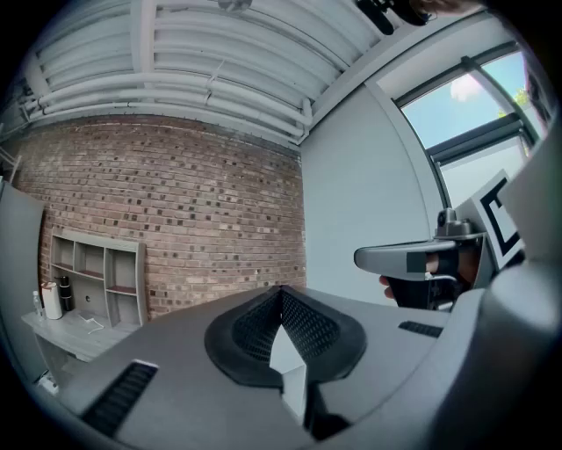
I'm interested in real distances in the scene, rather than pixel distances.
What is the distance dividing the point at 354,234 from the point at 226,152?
50.83 inches

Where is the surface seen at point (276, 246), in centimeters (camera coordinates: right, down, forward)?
(-2.8, 20.7, 117.0)

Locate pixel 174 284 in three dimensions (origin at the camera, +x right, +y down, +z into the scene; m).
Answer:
(-0.723, 0.421, 0.725)

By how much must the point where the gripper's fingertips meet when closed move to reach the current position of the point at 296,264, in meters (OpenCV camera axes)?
(0.156, 0.341, 1.132)

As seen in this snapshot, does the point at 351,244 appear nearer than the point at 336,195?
Yes

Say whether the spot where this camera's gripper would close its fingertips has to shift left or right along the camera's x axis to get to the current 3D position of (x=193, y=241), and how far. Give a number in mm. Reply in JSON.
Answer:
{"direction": "left", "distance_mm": 620}

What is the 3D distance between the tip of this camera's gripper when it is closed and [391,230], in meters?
0.941

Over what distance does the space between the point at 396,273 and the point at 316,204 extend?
1.239 metres

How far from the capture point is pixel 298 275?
4.027 ft

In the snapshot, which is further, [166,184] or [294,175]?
[294,175]

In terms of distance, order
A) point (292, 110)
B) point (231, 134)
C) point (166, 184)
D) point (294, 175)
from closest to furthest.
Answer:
point (166, 184)
point (292, 110)
point (231, 134)
point (294, 175)

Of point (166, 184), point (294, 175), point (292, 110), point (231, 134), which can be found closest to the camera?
point (166, 184)

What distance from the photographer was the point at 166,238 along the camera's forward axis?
0.753 m

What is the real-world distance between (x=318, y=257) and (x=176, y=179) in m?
1.367

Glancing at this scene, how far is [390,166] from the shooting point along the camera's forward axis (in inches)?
28.81

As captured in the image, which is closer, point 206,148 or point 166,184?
point 166,184

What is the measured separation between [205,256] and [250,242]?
36.7cm

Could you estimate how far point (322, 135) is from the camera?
1274mm

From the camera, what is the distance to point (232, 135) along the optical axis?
1136 millimetres

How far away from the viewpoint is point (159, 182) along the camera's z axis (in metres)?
0.771

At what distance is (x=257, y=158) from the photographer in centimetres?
123.7

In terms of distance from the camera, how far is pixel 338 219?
106.3 centimetres

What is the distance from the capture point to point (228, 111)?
940 millimetres

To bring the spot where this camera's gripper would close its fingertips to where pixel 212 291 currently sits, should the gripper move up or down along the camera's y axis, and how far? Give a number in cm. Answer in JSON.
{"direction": "down", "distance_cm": 44.3}

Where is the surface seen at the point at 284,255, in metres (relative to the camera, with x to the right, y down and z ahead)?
(0.052, 0.295, 1.198)

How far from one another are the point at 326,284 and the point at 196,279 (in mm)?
1046

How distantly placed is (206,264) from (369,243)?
1.170 meters
